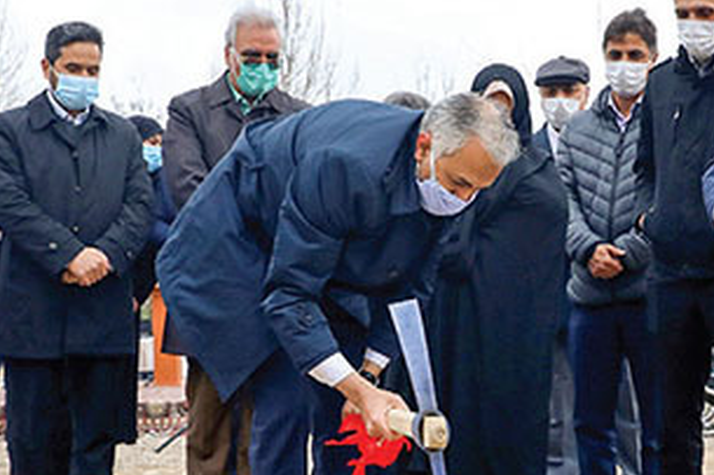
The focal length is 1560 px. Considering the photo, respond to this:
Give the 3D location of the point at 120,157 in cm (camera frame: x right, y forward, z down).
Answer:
(-102, 693, -34)

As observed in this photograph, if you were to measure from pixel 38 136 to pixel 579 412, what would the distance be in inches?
105

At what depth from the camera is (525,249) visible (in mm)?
6553

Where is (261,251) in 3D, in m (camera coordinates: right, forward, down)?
(-0.30, 4.96, 0.05)

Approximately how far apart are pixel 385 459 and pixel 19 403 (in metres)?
2.34

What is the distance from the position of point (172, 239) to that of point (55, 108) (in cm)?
211

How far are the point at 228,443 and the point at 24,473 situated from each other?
884mm

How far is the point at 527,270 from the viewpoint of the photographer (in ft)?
21.4

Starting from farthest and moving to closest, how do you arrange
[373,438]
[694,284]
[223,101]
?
[223,101]
[694,284]
[373,438]

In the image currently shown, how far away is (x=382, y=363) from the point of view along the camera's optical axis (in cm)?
509

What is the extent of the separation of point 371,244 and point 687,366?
1.92 meters

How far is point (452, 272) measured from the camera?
21.2 feet

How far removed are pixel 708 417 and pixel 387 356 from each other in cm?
1053

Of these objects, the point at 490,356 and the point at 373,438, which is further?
the point at 490,356

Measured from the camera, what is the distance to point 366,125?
4737 millimetres

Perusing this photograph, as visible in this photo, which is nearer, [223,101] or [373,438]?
[373,438]

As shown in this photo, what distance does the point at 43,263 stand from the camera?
652cm

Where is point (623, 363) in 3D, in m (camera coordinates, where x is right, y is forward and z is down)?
(1.30, 7.53, 0.61)

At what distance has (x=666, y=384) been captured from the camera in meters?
6.20

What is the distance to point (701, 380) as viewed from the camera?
616 centimetres

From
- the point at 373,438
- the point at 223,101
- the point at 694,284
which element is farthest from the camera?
the point at 223,101

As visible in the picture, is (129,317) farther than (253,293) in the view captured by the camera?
Yes

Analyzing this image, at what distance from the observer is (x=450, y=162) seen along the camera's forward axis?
4503 mm
